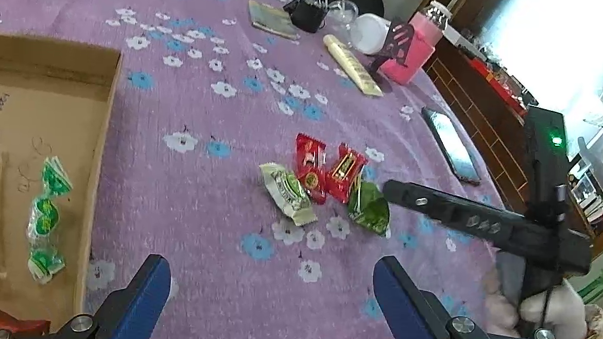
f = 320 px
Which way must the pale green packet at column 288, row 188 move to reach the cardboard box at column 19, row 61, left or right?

left

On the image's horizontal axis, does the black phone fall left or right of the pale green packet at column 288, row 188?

right

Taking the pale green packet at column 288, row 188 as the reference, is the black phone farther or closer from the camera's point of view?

farther

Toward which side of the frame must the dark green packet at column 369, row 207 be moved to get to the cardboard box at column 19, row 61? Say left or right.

left

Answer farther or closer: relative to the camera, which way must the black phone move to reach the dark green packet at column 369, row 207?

closer

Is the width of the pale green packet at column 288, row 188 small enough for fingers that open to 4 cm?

yes

